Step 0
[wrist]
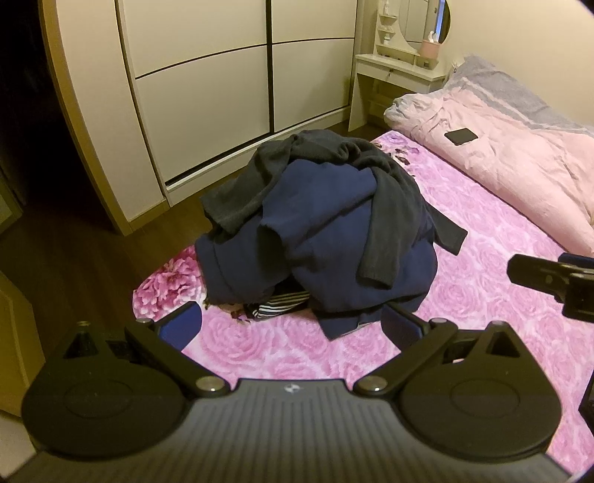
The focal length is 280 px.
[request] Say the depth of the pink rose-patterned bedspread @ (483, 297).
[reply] Close to 605 millimetres.
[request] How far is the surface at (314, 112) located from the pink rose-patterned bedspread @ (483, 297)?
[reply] About 1854 millimetres.
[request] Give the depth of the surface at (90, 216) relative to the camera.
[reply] The camera is 1511 millimetres from the surface at (90, 216).
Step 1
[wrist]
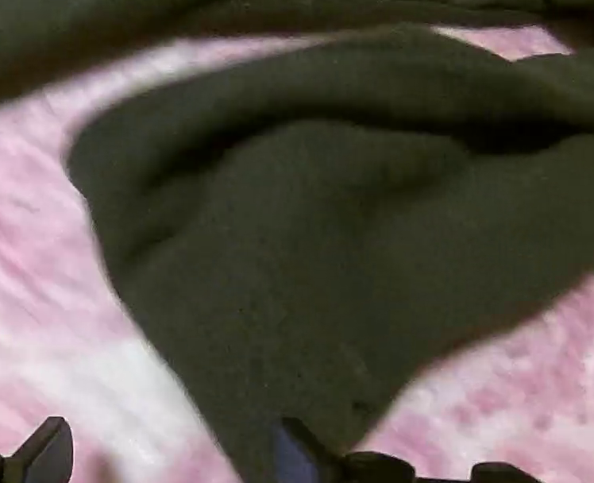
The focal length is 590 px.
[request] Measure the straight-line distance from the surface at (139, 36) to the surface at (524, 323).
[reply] They're about 220 millimetres apart.
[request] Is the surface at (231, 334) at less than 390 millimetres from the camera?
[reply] yes
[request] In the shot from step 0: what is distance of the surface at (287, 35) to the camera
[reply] Close to 1440 millimetres.
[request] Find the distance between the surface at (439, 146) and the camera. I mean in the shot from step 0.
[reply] 979 millimetres or so.
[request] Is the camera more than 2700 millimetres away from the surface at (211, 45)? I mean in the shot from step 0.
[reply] no
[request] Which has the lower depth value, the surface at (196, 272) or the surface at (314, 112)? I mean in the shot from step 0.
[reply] The surface at (196, 272), by the look of it.
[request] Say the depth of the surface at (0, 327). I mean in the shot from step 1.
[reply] The surface at (0, 327) sits about 194 millimetres away.
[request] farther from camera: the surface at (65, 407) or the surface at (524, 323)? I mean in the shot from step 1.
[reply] I think the surface at (524, 323).
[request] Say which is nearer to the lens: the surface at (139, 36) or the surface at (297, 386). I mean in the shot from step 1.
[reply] The nearer one is the surface at (297, 386).
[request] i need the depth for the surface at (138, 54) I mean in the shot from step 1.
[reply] Around 263 millimetres.
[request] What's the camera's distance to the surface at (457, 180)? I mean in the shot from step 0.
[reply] Close to 920 millimetres.
